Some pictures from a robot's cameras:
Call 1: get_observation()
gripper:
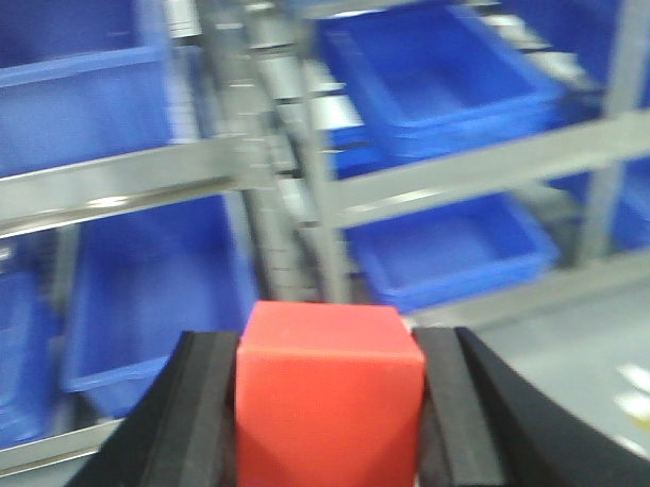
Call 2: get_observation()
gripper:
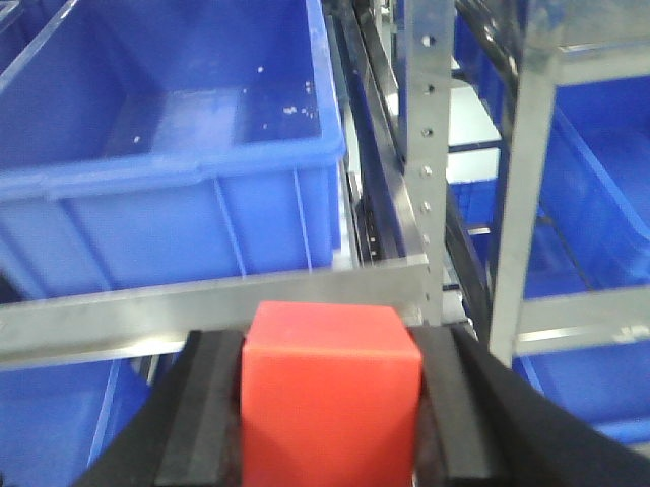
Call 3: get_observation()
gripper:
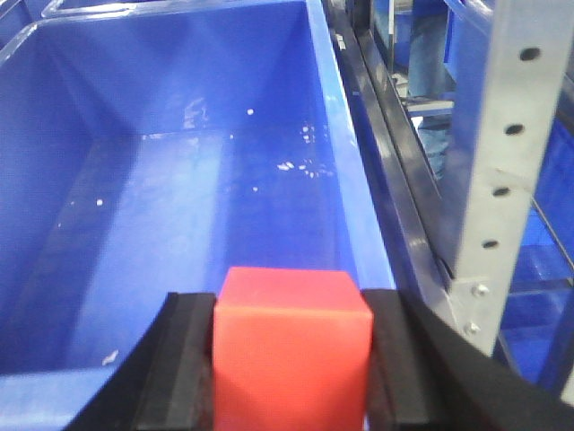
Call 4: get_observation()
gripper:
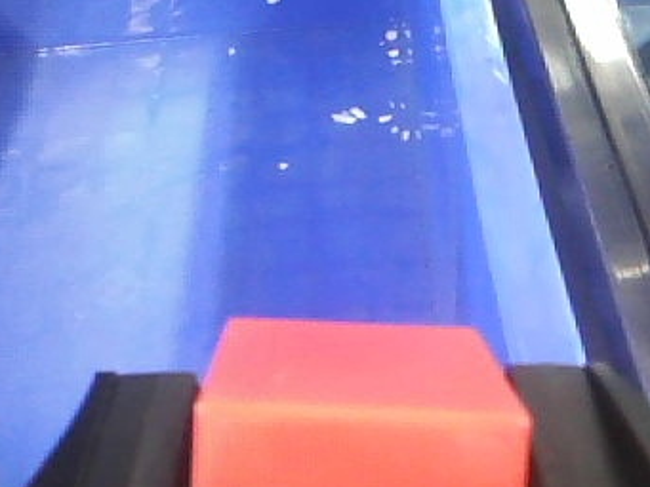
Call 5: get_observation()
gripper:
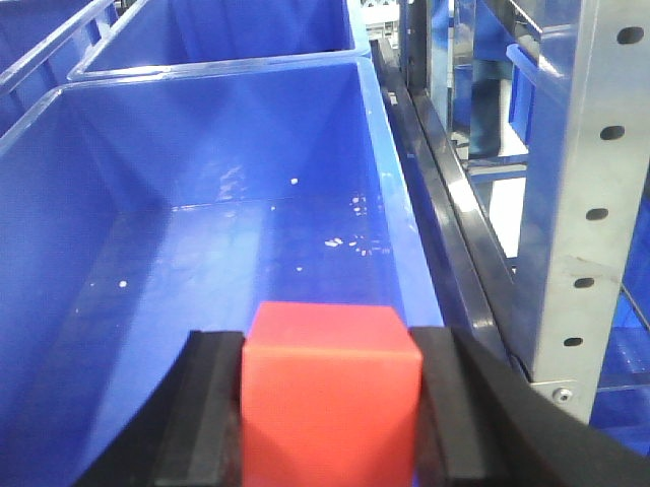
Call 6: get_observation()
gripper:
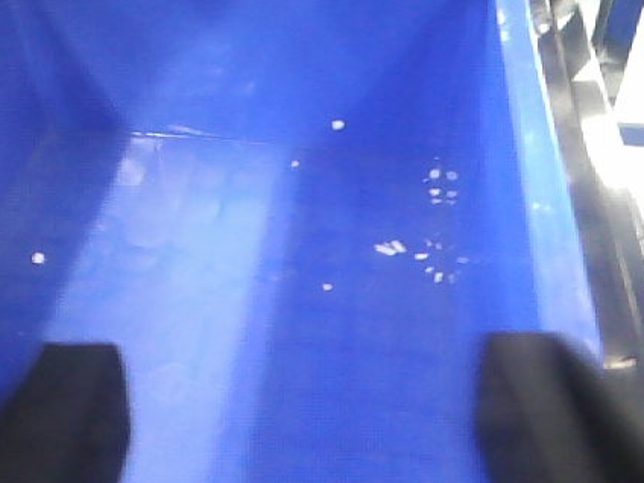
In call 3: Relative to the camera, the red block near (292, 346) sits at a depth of 3.8 inches.
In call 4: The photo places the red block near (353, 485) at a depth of 3.8 inches.
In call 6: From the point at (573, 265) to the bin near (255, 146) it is 13.0 inches.
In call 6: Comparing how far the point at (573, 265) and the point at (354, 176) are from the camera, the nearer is the point at (573, 265).
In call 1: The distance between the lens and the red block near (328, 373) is 4.1 inches.
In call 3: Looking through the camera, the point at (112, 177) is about 22.3 inches away.
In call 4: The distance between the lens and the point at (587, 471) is 3.9 inches.
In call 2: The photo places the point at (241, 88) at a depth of 32.8 inches.
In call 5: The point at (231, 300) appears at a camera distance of 19.7 inches.
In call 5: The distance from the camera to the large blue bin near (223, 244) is 22.4 inches.
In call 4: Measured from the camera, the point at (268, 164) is 20.4 inches away.
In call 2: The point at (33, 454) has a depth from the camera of 35.1 inches.
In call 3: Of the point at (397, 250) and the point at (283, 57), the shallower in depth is the point at (397, 250).
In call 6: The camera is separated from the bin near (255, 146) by 22.0 inches.
